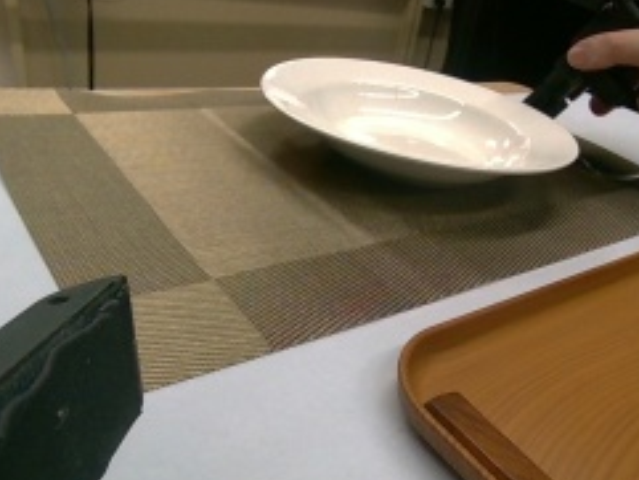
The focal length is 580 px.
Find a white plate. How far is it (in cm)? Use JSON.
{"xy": [412, 120], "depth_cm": 44.8}
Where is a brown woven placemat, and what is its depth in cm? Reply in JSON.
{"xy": [271, 245], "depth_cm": 27.3}
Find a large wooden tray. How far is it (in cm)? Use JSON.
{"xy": [552, 383], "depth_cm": 22.0}
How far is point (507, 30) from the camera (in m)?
1.546
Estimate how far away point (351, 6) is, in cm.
175.0
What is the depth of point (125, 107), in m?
0.391
